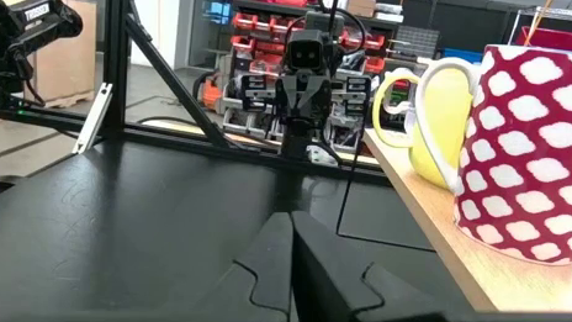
Would you say the point at <432, 262> sits under 30 centimeters away from the camera?
Answer: No
Now determine: the point at <271, 239> or the point at <5, 54>, which is farther from the camera?
Answer: point at <5, 54>
Can you tell how far the point at <476, 40> is from the camera (cm)? Roughly is fine. Number only.
Answer: 399
The point at <178, 268> — depth (cm)? Roughly is fine. Number only.
Answer: 41
I'm wondering how far the point at <329, 211> is from the point at <178, 268>. Use cm. Roughly is fine. Number only.
Answer: 28
does the camera sit more than 60 centimeters from the point at <106, 137>
Answer: Yes
